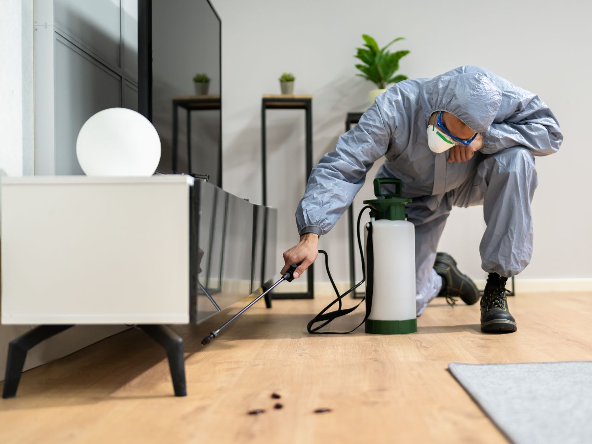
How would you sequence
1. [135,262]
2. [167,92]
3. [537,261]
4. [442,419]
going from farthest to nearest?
[537,261], [167,92], [135,262], [442,419]

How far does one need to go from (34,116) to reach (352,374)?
0.88 m

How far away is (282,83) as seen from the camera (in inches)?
107

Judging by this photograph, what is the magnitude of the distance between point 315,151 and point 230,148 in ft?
1.50

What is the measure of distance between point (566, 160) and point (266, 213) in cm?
175

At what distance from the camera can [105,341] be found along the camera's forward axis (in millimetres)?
1527

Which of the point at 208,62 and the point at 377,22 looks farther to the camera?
the point at 377,22

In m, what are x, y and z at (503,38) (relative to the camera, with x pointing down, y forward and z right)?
(-1.00, 2.84, 1.13)

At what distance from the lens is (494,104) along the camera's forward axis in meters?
1.40

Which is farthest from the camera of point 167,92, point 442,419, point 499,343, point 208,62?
point 208,62

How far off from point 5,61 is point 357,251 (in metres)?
2.06

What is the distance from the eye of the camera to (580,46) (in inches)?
112

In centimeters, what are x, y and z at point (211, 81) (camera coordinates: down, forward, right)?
(-55, 213, -33)

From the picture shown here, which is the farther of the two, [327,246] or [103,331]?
[327,246]

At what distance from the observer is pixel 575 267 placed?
2833 millimetres

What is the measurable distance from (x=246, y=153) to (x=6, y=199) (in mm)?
1993

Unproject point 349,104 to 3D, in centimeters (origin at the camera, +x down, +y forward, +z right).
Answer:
(-63, 288, 29)

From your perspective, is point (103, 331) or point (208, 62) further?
point (208, 62)

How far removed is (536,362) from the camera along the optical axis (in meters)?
1.09

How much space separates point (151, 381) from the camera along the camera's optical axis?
1.06 meters

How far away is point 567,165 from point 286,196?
1536 millimetres

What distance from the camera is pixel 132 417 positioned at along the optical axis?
84cm

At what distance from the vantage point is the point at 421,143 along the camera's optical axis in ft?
5.30
